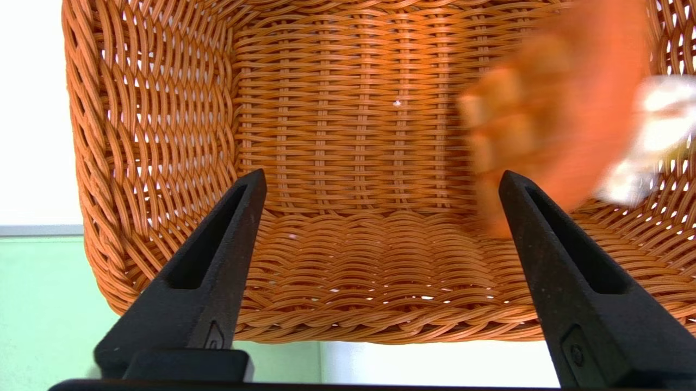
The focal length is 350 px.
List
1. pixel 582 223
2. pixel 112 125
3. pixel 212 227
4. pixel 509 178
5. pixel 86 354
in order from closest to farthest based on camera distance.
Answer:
1. pixel 212 227
2. pixel 509 178
3. pixel 112 125
4. pixel 582 223
5. pixel 86 354

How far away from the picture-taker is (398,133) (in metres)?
0.21

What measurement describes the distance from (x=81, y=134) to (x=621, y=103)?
8.96 inches

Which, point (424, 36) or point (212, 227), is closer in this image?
point (212, 227)

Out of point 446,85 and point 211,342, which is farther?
point 446,85

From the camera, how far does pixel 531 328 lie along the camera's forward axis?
13.2 cm

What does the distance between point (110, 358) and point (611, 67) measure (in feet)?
0.62

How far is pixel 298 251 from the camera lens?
0.611 feet

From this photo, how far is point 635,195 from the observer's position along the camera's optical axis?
16.8 centimetres

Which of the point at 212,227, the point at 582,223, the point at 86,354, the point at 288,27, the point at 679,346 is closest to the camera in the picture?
the point at 679,346

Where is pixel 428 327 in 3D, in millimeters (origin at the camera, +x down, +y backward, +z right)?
(51, -138, 31)

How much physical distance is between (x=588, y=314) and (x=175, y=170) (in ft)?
0.59

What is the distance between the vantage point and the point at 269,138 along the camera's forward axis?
0.22 meters

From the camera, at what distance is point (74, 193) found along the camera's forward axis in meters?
0.25

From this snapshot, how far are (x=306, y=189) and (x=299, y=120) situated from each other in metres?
0.04

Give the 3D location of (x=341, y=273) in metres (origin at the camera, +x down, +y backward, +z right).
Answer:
(0.036, -0.167, -0.005)

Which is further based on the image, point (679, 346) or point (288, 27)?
point (288, 27)

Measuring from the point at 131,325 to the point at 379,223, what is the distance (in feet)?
0.49

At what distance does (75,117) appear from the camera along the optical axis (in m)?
0.15

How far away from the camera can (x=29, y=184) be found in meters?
0.26

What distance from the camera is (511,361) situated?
0.22 metres

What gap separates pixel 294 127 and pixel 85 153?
10.7 centimetres

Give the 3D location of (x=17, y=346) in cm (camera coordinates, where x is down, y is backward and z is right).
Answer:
(11.1, -26.0, -24.7)
